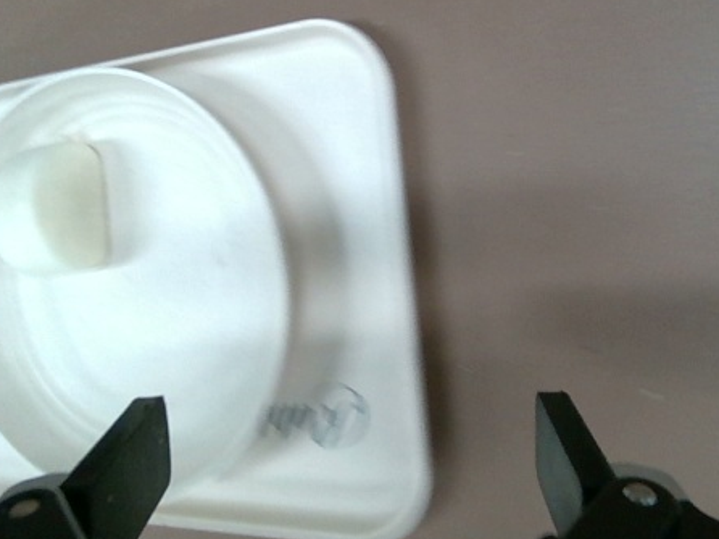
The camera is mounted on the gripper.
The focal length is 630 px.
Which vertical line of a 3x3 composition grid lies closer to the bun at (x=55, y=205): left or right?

left

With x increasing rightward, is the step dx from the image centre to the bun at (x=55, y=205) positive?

no

